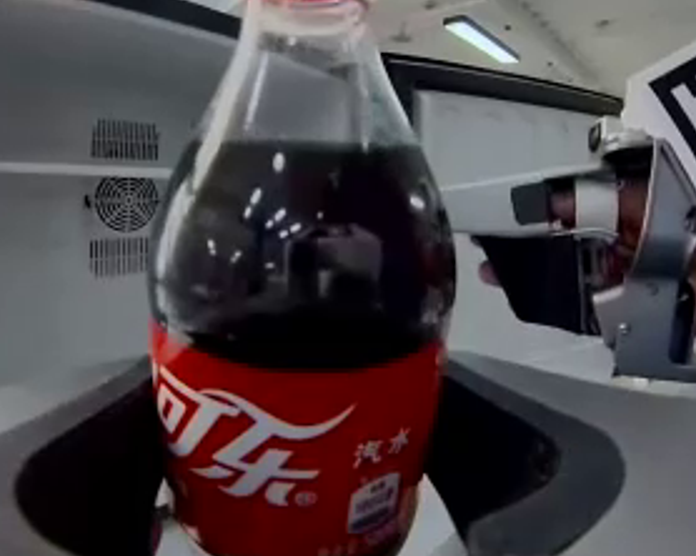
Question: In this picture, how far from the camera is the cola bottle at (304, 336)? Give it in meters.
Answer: 0.054 meters

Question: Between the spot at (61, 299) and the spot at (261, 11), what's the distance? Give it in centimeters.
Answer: 46.8 centimeters

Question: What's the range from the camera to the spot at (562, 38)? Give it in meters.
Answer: 3.062 meters

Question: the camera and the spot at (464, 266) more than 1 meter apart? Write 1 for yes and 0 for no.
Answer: 0

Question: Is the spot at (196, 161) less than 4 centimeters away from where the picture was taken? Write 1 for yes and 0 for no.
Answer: 0

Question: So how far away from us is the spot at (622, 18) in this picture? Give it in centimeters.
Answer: 246.7 centimeters

